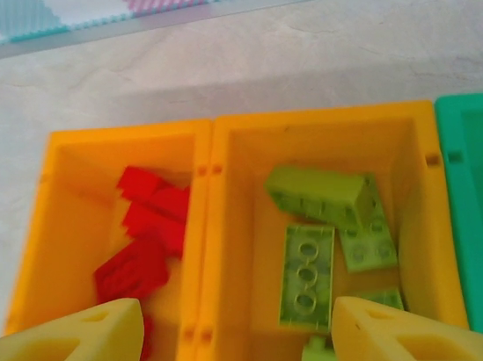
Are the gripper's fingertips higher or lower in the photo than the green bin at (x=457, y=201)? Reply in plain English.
The gripper's fingertips are lower in the photo.

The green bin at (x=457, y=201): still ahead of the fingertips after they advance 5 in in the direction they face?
no

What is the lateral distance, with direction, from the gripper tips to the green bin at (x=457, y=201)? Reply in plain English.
The sideways correction needed to align the end effector with the green bin at (x=457, y=201) is 4.1 in to the right.

